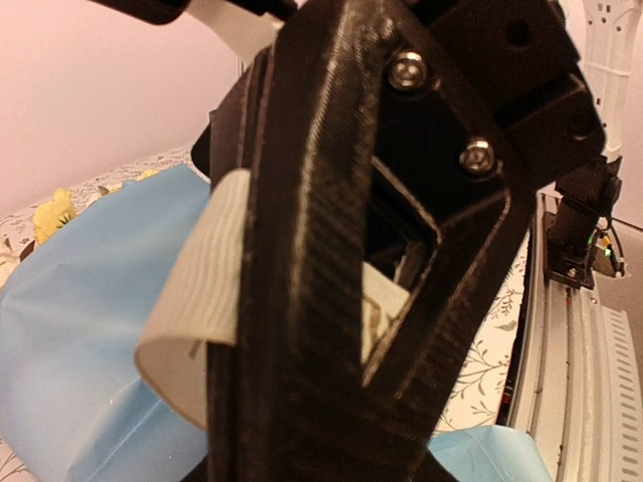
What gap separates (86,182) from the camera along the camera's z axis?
0.54 meters

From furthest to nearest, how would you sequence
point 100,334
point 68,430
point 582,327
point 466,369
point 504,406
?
point 582,327 > point 466,369 > point 504,406 > point 100,334 > point 68,430

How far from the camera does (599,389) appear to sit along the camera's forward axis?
203mm

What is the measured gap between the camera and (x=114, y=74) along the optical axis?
53.7 cm

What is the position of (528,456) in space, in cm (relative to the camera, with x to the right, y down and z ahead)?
(8.8, 9.2, 10.4)

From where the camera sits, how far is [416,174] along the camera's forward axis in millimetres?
62

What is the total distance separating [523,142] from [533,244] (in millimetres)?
426

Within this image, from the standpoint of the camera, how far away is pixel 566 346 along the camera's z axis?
9.82 inches

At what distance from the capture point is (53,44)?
409 millimetres

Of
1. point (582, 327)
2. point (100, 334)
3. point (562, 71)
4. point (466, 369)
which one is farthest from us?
point (582, 327)

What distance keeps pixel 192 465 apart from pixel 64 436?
6.3cm

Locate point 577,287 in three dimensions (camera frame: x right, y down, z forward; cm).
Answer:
(30.3, 6.0, 32.0)

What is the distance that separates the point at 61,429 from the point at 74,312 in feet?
0.19

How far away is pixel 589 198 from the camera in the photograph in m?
0.32

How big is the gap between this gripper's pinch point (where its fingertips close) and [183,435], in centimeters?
8.1

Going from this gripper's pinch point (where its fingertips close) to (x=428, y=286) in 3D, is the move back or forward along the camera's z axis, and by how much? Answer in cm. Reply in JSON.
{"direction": "back", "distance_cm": 4.2}

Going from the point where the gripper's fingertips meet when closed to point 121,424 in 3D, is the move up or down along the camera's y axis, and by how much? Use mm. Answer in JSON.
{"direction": "down", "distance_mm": 36}

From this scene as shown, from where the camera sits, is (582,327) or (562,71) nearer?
(562,71)

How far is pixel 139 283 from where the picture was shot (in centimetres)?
15.5

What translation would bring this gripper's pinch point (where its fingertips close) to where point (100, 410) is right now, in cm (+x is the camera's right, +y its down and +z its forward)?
(-10.1, 2.9, 2.9)

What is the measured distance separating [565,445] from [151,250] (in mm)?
296

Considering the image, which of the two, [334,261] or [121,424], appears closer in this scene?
[334,261]

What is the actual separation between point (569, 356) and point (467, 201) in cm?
28.9

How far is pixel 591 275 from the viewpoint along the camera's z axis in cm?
33.3

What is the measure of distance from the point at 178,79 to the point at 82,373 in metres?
0.71

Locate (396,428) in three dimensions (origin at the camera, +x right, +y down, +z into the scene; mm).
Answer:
(8, 19, 30)

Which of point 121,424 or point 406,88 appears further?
point 121,424
